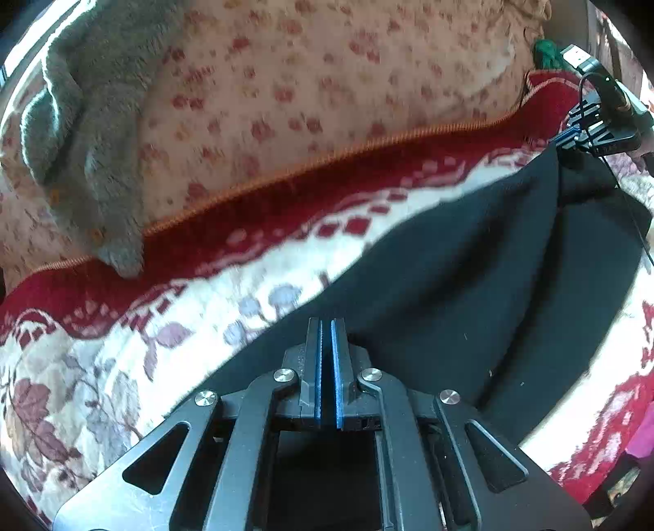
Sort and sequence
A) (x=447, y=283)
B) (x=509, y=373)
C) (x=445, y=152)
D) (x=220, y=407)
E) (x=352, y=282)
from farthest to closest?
(x=445, y=152), (x=352, y=282), (x=447, y=283), (x=509, y=373), (x=220, y=407)

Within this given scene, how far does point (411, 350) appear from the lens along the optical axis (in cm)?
11.9

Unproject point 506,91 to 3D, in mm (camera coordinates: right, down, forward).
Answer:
(376, -364, 317)

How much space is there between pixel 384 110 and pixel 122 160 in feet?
1.182

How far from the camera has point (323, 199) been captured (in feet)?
0.962

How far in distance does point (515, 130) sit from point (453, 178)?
279 mm

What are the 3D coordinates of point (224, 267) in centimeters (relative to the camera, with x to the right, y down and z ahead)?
(-10.5, 0.0, 25.1)

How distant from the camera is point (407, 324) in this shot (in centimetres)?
12.7

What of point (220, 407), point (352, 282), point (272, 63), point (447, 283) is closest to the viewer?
point (220, 407)

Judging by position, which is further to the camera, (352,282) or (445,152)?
(445,152)

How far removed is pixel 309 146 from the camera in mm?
300

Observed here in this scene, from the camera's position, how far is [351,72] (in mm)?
271

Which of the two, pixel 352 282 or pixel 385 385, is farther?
pixel 352 282

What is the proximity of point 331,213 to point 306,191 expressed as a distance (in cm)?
5.7

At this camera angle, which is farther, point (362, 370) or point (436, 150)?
point (436, 150)

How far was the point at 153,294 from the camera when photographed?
0.266 m

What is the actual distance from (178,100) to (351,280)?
324 millimetres

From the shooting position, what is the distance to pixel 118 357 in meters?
0.216

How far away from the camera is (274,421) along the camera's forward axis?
0.065 meters

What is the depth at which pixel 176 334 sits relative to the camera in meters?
0.211

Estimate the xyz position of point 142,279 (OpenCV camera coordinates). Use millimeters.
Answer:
(-245, 16, 276)

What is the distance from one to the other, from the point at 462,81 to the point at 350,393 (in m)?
0.489

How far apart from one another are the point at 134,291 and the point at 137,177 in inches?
6.02
